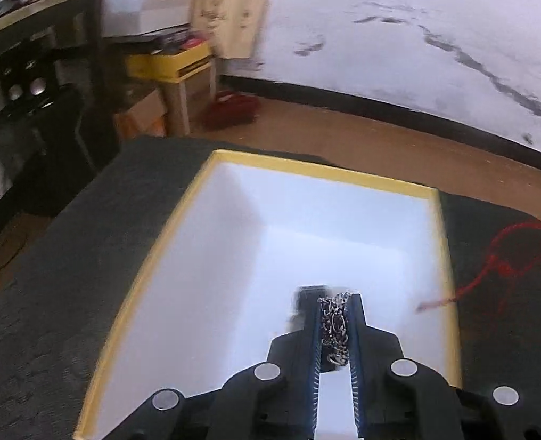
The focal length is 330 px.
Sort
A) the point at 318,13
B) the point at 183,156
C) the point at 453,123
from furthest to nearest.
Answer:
1. the point at 453,123
2. the point at 318,13
3. the point at 183,156

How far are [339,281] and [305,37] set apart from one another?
1383mm

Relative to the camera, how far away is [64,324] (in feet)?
1.00

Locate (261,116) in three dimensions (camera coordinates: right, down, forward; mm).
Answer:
(-52, -491, 1514)

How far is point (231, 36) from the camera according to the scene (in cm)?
130.6

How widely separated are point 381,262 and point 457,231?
14.4 centimetres

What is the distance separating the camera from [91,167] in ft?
3.31

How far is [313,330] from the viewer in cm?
10.1

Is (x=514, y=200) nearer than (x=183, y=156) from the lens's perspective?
No

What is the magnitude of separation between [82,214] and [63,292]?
131 mm

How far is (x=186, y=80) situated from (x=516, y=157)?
1660 mm

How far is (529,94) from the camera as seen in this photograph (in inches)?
44.38

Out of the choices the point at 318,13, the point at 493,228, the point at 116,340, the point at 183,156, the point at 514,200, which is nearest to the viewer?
the point at 116,340

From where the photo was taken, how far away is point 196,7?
50.80 inches

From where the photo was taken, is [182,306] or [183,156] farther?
[183,156]

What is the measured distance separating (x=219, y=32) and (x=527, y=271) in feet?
4.80

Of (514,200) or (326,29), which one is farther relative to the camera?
(326,29)

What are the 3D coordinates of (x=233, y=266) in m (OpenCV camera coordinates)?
(-0.043, 0.052, 0.367)

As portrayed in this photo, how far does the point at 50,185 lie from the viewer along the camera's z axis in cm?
89.2

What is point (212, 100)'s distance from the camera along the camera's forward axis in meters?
1.46

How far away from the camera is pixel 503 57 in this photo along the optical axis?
108.3cm

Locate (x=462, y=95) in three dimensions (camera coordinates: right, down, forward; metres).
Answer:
(0.898, -0.614, 1.291)

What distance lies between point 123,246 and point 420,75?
4.790ft
